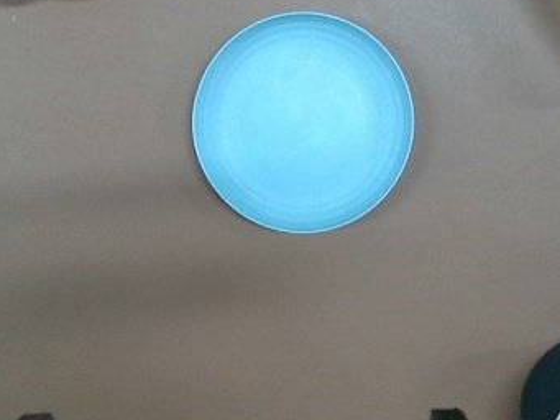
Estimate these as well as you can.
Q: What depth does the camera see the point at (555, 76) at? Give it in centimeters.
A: Looks like 57.6 cm.
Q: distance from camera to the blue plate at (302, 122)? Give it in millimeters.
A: The depth is 591 mm.
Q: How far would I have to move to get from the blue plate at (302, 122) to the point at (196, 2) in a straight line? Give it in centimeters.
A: My estimate is 14.7 cm.
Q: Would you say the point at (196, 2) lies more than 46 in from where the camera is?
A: No.
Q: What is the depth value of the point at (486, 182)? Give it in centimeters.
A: 59.7 cm from the camera.
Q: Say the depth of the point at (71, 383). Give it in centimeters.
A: The depth is 64.9 cm.
